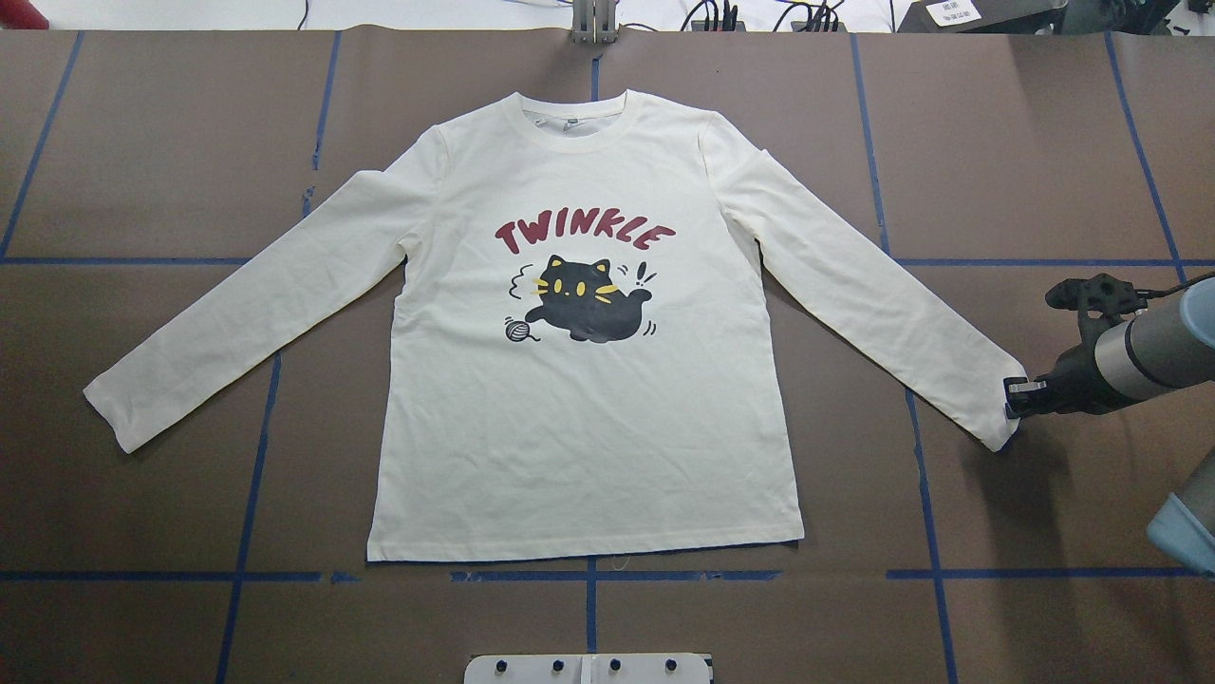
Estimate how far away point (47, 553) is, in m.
0.76
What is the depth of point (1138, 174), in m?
0.97
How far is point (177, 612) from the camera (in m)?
0.74
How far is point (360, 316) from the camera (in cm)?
86.8
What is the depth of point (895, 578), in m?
0.76
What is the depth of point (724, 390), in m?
0.83
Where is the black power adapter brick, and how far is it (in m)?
(1018, 16), 1.123 m
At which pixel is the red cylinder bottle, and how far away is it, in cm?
(14, 14), 110.9 cm
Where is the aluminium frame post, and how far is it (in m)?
(594, 22), 0.990 m
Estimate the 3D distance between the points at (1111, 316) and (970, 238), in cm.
28.1
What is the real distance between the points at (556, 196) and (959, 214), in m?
0.57
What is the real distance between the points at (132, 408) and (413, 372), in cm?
34.3
